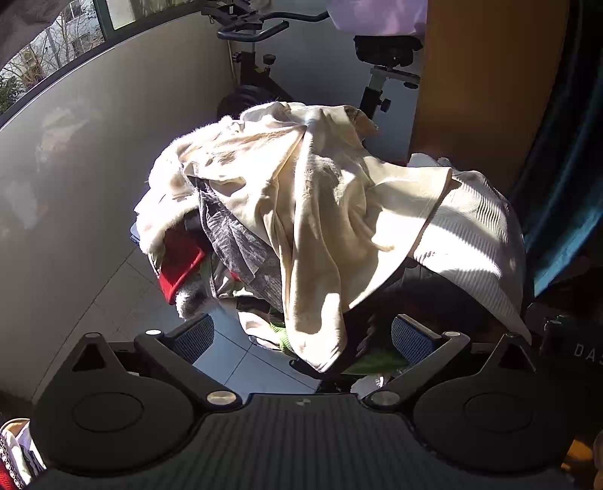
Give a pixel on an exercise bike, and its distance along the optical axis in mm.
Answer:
(247, 68), 1025 mm

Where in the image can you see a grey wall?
(75, 169)

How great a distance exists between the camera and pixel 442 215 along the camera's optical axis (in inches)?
16.90

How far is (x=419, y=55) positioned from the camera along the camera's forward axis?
2.674ft

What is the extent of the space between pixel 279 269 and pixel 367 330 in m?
0.179

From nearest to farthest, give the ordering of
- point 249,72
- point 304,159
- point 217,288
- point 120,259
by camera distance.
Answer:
point 304,159
point 217,288
point 249,72
point 120,259

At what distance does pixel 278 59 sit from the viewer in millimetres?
1274

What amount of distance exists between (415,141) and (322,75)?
84.9 cm

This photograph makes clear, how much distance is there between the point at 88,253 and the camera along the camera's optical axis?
105.2cm

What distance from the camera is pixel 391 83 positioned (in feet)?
3.499

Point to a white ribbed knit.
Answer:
(478, 241)

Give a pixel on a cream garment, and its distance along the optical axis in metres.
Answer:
(320, 212), 0.432 metres

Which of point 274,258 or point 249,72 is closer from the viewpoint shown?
point 274,258

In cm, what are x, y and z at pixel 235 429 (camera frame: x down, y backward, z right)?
(3.8, -4.9, -1.4)

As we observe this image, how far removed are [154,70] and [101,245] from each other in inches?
34.49

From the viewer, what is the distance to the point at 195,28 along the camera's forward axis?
103.5 cm

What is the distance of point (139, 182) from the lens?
1.203 meters

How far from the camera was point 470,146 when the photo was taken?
0.588m

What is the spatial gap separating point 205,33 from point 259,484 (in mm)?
1672

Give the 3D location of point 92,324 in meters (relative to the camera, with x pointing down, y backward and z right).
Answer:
(0.377, -1.060, -1.038)

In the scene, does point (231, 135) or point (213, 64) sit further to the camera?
point (213, 64)
